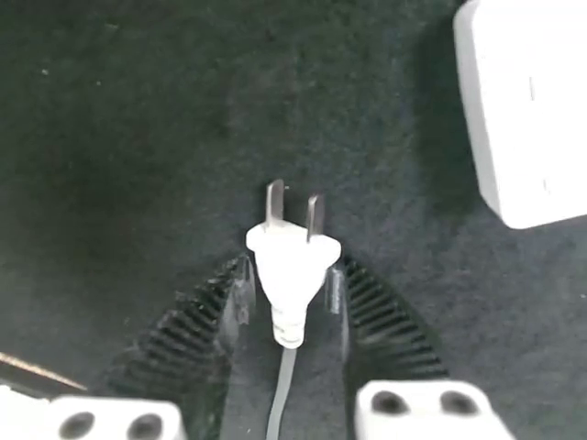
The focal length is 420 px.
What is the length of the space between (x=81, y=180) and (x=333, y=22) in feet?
0.259

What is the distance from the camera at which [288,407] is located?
0.159 m

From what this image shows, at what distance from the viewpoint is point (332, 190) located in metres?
0.115

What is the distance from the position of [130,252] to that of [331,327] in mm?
69

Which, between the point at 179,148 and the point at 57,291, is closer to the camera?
the point at 179,148

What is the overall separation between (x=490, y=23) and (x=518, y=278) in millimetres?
78

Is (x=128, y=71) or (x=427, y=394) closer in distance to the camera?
(x=427, y=394)

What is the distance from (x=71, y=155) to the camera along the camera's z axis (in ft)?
0.371

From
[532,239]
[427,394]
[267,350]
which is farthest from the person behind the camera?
[267,350]

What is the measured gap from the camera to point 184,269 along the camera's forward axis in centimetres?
13.0

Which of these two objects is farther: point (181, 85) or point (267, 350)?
point (267, 350)

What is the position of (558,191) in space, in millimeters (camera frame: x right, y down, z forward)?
(58, -5, 91)

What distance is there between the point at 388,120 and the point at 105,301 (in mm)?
105

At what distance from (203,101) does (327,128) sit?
0.105 feet

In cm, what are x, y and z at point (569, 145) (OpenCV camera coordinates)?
(5.8, -1.4, 8.7)

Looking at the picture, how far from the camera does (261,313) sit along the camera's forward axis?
5.42 inches

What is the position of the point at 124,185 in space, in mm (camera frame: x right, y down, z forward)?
(-46, -8, 117)

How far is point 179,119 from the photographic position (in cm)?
10.7

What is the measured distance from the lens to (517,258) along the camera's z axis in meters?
0.123

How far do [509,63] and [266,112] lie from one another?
54 mm

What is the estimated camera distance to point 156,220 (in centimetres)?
12.2

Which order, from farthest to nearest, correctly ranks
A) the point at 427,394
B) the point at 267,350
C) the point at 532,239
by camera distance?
the point at 267,350 > the point at 532,239 > the point at 427,394

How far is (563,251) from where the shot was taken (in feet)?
0.398
